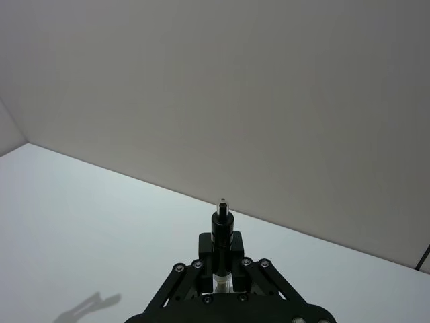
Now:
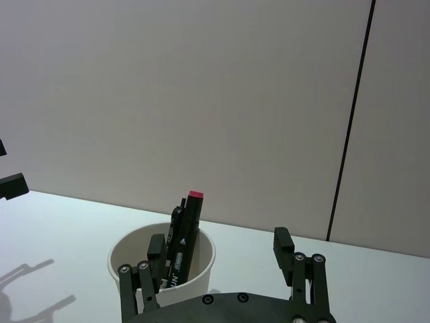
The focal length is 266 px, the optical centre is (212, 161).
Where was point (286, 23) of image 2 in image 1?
[413, 27]
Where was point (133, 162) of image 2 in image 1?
[203, 165]
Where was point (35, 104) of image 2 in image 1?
[107, 102]
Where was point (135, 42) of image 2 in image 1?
[199, 46]
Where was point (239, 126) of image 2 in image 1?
[323, 148]
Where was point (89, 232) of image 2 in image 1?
[166, 230]
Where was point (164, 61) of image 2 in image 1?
[234, 70]
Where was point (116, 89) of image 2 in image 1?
[182, 95]
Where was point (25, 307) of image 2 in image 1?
[123, 309]
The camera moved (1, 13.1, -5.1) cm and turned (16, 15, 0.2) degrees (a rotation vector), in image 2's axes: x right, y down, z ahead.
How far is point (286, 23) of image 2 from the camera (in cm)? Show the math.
In image 1: (413, 27)
Lens distortion: small
Without the rotation = (413, 27) rotated by (-16, -15, -0.2) degrees = (308, 122)
Shift in y = 122 - 23 = 99 px
Pixels from centre = 122 - 161 = -39 px
Depth = (focal length * move down - pixels from centre * move ahead) / shift = (266 * 13.1 - (-39) * (-5.1)) / 99 = (3484.6 - 198.9) / 99 = 3285.7 / 99 = 33.2 cm
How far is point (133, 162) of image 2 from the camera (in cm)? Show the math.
In image 1: (203, 165)
Lens distortion: small
Without the rotation = (203, 165) rotated by (-16, -15, -0.2) degrees = (129, 244)
Shift in y = 244 - 162 = 82 px
Pixels from centre = 244 - 161 = 83 px
Depth = (focal length * move down - pixels from centre * move ahead) / shift = (266 * 13.1 - 83 * (-5.1)) / 82 = (3484.6 - (-423.3)) / 82 = 3907.9 / 82 = 47.7 cm
